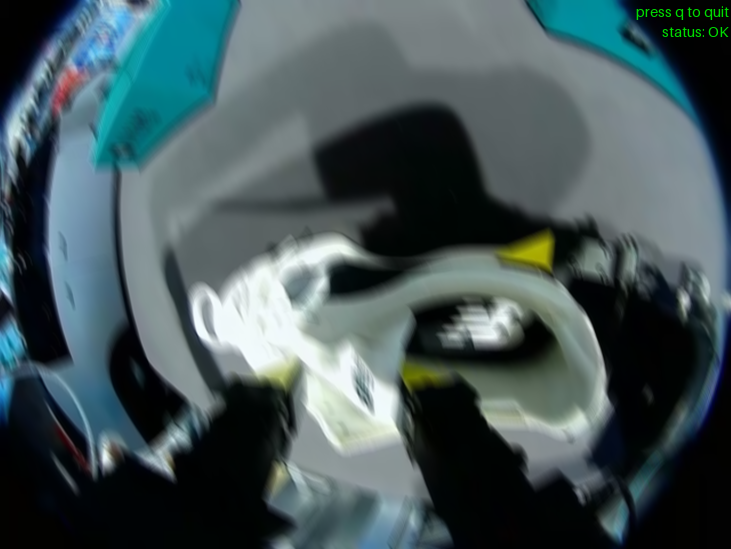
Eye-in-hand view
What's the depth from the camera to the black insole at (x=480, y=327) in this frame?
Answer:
About 13.4 centimetres.
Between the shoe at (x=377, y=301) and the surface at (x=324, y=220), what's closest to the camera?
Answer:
The shoe at (x=377, y=301).
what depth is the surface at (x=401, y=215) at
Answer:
About 17.8 centimetres.
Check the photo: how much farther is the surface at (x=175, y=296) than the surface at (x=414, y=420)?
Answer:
About 27.8 centimetres.
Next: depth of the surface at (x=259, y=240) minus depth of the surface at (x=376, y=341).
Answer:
About 14.0 centimetres.
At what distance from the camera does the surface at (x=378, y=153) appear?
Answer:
About 17.4 centimetres.
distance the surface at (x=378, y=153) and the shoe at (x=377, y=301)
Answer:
About 12.9 centimetres.
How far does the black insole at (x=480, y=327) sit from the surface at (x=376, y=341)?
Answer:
About 7.8 centimetres.
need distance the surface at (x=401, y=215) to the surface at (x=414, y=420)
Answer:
About 14.3 centimetres.
